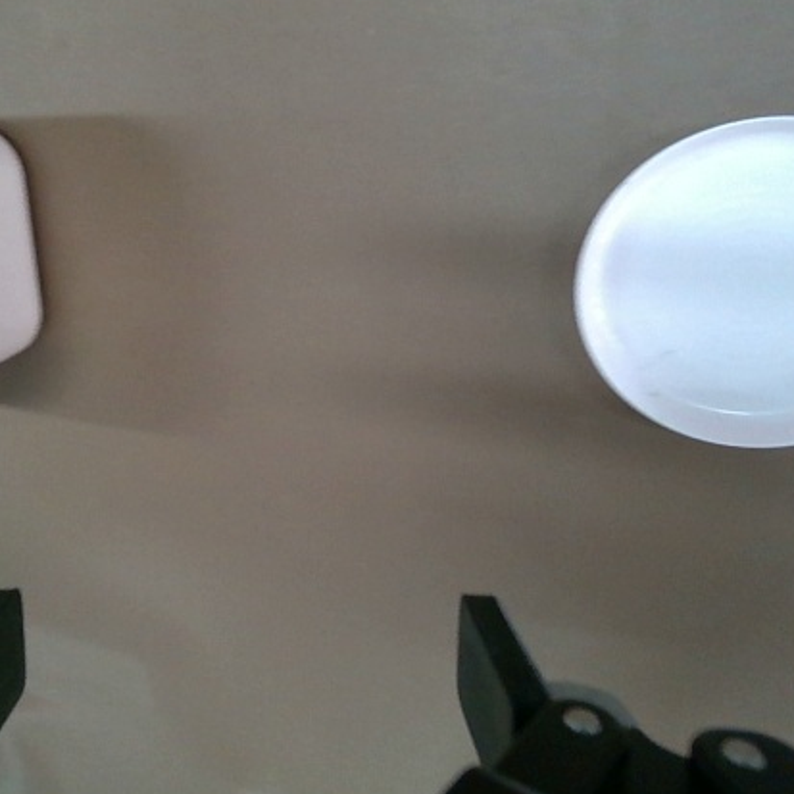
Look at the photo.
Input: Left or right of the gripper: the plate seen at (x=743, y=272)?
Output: Right
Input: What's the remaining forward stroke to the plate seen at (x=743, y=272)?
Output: 0.260 metres
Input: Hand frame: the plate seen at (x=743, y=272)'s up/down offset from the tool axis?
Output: 0.069 metres up
